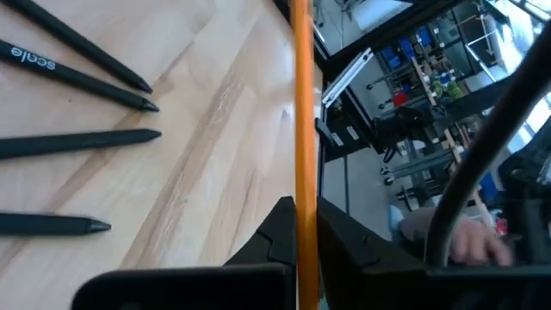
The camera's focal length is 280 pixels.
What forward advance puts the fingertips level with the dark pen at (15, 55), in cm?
5.7 cm

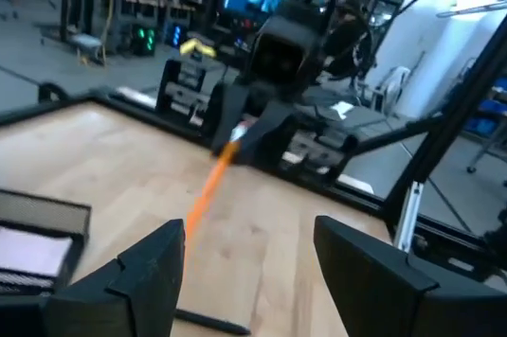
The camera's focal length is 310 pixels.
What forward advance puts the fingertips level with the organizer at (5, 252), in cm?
17.2 cm

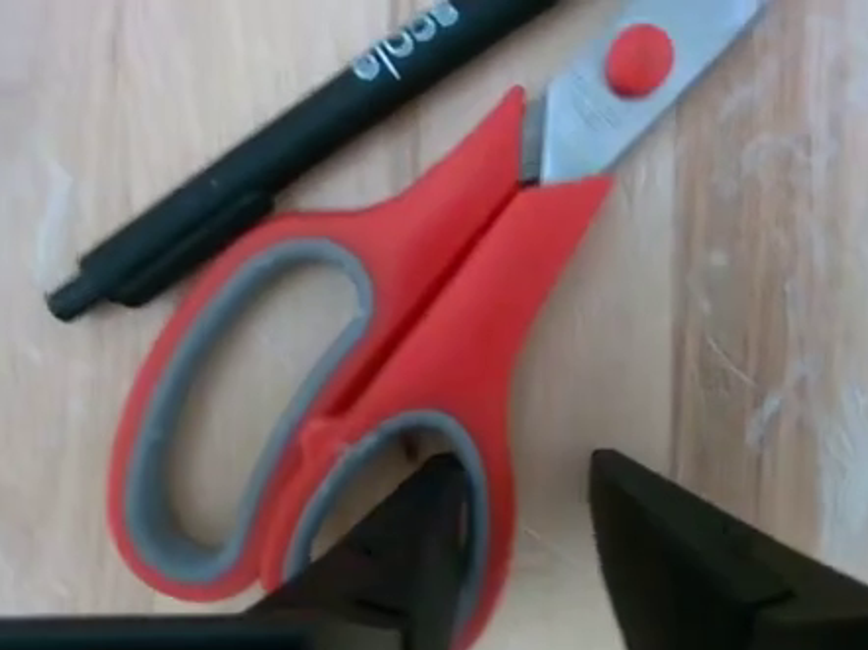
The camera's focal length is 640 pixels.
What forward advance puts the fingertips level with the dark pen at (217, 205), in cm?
0.7 cm

